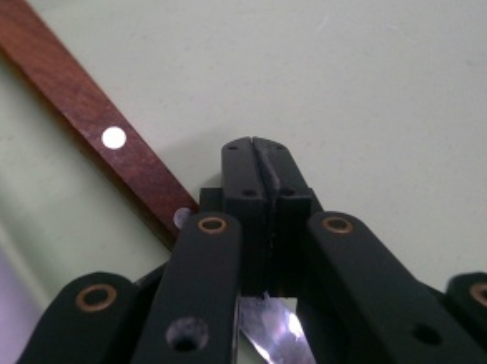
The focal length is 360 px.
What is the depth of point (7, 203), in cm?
9.1
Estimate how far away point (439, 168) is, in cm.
14.7
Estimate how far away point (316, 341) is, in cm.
7.0
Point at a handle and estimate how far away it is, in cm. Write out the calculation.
Location: (68, 90)
Edges: (53, 106), (88, 75)
Apparent size = sqrt((88 - 53)^2 + (106 - 75)^2) = 47 px
Physical size: about 1.3 cm
Distance = focal length * physical size / apparent size = 360 * 1.3 / 47 = 10.0 cm
